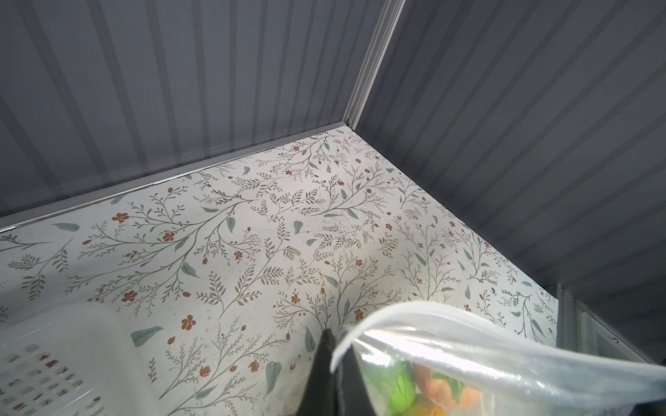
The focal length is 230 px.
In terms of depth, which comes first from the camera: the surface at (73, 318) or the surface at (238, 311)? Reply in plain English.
Measured from the camera, the closer of the surface at (73, 318) and the surface at (238, 311) is the surface at (73, 318).
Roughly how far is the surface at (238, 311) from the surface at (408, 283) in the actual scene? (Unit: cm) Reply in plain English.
Measured point to point, the surface at (238, 311) and the surface at (408, 283) are 30 centimeters apart.
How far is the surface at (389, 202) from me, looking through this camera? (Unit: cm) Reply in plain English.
The depth at the surface at (389, 202) is 58 centimeters.
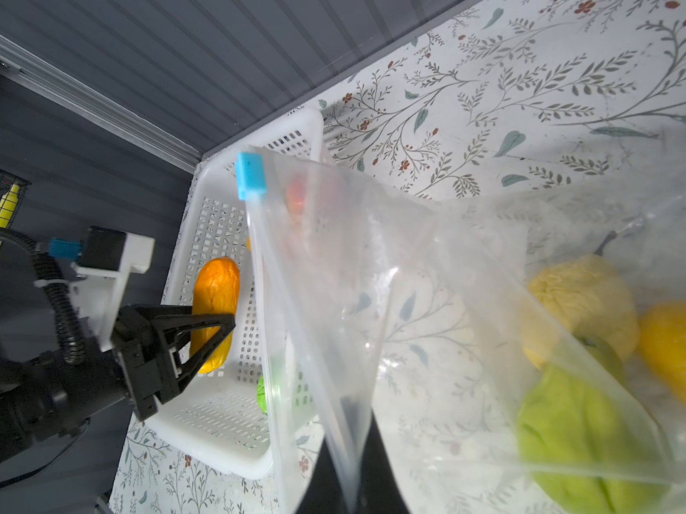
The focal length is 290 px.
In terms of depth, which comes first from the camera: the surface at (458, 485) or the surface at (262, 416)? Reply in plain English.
Measured from the camera, the closer of the surface at (458, 485) and the surface at (262, 416) is the surface at (458, 485).
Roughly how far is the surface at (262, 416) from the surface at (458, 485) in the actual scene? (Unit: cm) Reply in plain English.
Measured point to point, the surface at (262, 416) and the surface at (458, 485) are 21 centimeters apart.
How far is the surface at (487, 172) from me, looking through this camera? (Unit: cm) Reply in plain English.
The depth at the surface at (487, 172) is 29 centimeters.
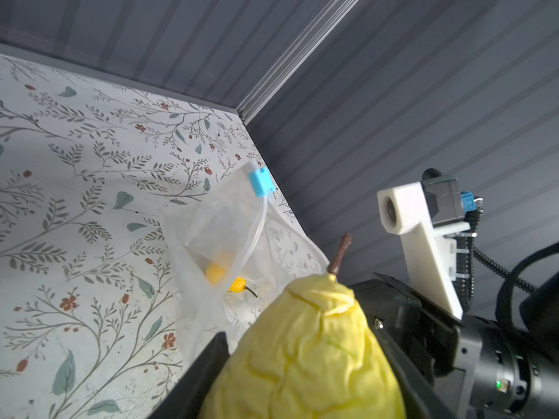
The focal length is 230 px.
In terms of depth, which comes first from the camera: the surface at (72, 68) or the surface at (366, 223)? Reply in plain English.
Measured from the camera, the closer of the surface at (72, 68) and the surface at (366, 223) is the surface at (72, 68).
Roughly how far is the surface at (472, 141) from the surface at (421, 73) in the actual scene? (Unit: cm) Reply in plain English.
Measured point to point, the surface at (472, 141) and the surface at (421, 73) are 18 centimeters apart.
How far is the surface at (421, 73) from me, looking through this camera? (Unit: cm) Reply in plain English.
The depth at the surface at (421, 73) is 50 centimeters.
